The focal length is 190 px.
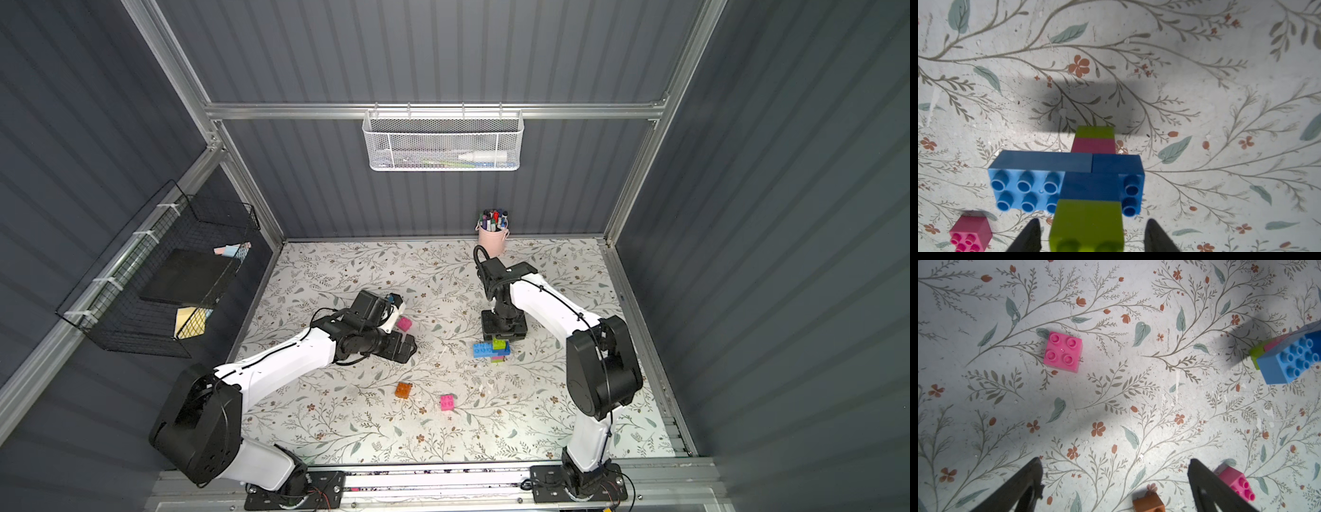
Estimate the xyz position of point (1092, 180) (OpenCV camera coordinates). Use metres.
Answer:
(-0.016, 0.028, 0.105)

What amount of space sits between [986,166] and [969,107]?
0.058m

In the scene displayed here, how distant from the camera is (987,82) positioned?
139 millimetres

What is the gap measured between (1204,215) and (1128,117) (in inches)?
5.34

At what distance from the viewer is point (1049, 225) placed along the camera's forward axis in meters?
0.212

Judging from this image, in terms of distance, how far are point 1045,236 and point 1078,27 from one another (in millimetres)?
216

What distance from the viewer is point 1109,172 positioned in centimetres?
11.1

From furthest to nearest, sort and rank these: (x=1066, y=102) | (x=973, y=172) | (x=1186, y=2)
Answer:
(x=973, y=172)
(x=1066, y=102)
(x=1186, y=2)

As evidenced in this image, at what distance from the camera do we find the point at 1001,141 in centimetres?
16.3

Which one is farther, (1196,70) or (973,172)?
(973,172)

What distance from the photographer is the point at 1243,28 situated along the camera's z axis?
5.49 inches

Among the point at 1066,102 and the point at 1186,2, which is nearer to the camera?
the point at 1186,2

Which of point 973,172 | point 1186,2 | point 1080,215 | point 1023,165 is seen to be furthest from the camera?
point 973,172

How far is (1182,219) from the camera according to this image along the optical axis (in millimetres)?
216

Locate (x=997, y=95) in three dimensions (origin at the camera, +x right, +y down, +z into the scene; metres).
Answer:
(-0.101, -0.024, 0.144)

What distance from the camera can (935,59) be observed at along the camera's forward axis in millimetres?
129

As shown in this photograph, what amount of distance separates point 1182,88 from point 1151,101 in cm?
2.5

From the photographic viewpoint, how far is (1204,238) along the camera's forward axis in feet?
0.758

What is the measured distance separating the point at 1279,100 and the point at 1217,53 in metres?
0.064

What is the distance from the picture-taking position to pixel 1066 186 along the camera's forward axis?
0.099m

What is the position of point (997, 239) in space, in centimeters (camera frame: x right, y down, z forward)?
(-15.2, 13.1, 21.8)

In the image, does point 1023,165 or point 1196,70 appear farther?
point 1196,70

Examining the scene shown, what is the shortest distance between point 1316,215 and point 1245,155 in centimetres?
11.1
